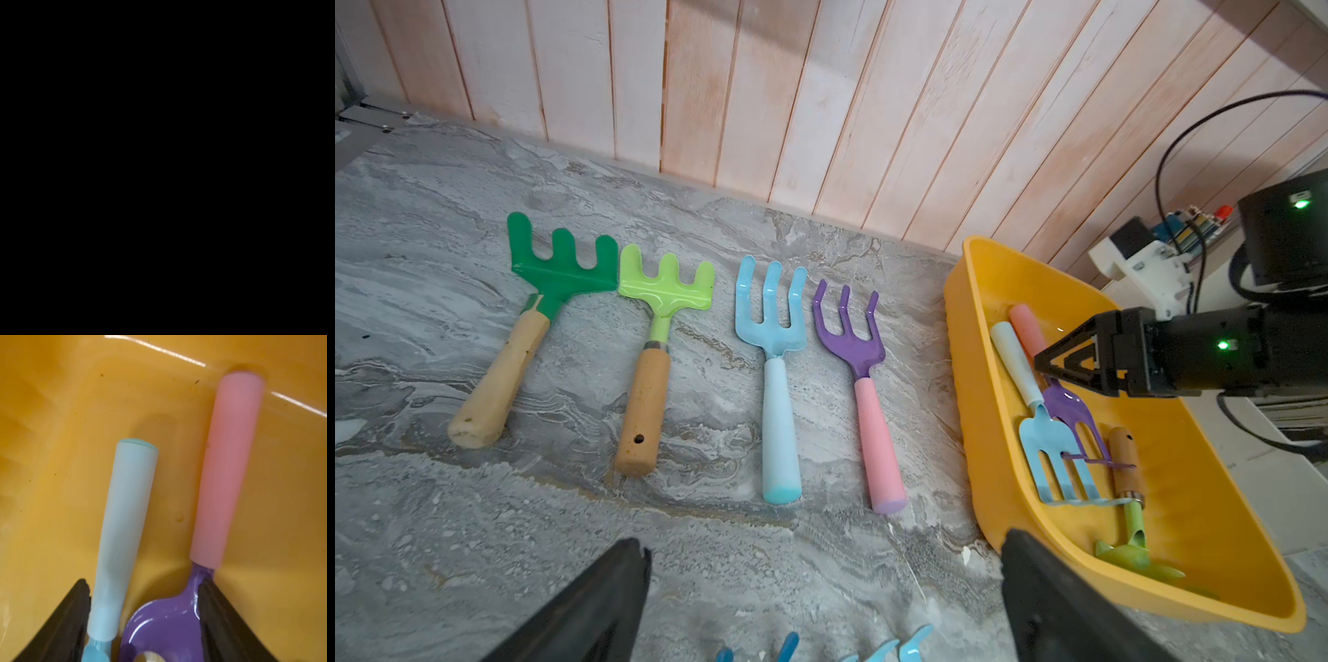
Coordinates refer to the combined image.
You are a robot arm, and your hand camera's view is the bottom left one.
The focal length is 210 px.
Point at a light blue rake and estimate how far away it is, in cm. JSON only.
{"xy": [127, 530], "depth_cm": 10.7}
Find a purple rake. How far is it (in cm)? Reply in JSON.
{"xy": [224, 482], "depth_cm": 10.9}
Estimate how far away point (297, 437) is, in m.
0.12
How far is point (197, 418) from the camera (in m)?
0.13
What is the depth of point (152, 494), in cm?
12.7
